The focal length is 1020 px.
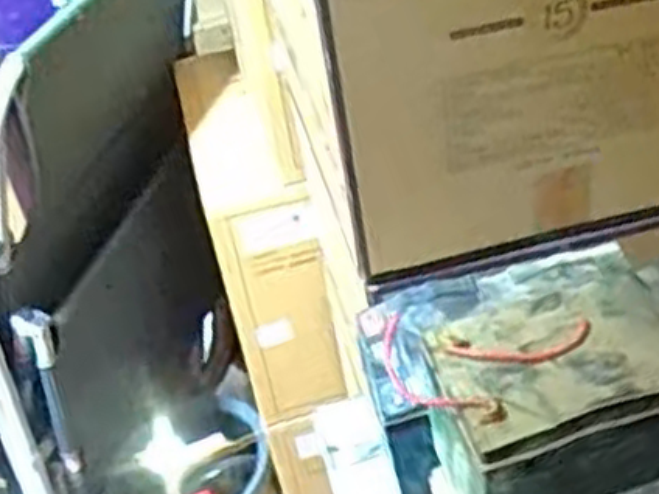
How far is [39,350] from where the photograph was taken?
48.71 inches

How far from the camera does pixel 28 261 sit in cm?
143.4

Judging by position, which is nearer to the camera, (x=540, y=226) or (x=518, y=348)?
(x=518, y=348)

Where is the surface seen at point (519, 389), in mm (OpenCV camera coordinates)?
(93, 70, 493)

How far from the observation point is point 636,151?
0.79m

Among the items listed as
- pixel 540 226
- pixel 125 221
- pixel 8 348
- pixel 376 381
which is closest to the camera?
pixel 376 381

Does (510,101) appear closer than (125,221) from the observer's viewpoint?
Yes

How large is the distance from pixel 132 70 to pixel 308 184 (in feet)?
1.17

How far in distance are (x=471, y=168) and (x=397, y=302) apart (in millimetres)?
156

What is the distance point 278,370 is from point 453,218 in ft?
1.96

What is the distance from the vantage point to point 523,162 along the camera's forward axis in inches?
30.50

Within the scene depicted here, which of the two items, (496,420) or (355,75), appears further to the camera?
(355,75)

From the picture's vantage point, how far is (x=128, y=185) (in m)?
1.45

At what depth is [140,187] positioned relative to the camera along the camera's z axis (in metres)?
1.42

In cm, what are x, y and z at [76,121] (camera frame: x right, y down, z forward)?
(-31.8, -15.7, 135.7)

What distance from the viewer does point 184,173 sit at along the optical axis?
138.3 centimetres

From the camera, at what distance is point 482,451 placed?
474mm

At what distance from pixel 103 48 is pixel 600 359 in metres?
0.94

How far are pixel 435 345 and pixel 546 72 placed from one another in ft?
0.93

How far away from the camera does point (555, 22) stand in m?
0.70

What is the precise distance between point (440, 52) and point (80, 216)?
0.84m

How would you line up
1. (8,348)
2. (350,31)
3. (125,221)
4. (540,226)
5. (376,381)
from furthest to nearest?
(125,221), (8,348), (540,226), (350,31), (376,381)

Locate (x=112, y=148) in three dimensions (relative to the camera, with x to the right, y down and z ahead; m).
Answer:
(-0.282, -0.129, 1.399)
